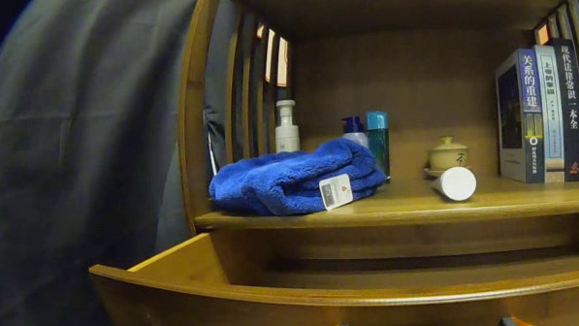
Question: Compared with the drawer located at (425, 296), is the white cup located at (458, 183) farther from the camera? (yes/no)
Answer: yes

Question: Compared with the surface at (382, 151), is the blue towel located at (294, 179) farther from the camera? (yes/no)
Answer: no

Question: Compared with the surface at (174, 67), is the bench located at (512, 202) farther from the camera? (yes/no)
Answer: no

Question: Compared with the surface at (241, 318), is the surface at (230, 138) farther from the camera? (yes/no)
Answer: yes

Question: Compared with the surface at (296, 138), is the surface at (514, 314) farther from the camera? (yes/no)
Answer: no

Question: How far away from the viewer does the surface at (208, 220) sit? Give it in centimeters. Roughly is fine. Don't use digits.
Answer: thirty-nine centimetres

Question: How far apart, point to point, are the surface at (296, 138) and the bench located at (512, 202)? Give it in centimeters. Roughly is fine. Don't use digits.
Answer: forty-two centimetres

